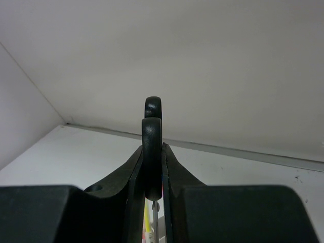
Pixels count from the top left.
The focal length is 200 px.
Question: how far away is pixel (65, 146) from pixel (18, 110)
Answer in centimetres. Tell me briefly.
Answer: The direct distance between pixel (18, 110) and pixel (65, 146) works out to 32.9 centimeters.

Question: Hey, which is nearer the camera, pixel (78, 183) or pixel (309, 80)? Tell me briefly.
Answer: Weighing pixel (78, 183) against pixel (309, 80) for camera distance, the nearer is pixel (309, 80).

Question: please estimate depth for pixel (126, 128)
Answer in centimetres. Tell me briefly.
Answer: The camera is separated from pixel (126, 128) by 67.9 centimeters.

Question: closer to camera: pixel (65, 146) or pixel (238, 67)? Tell me briefly.
Answer: Comparing how far pixel (65, 146) and pixel (238, 67) are from the camera, the nearer is pixel (238, 67).

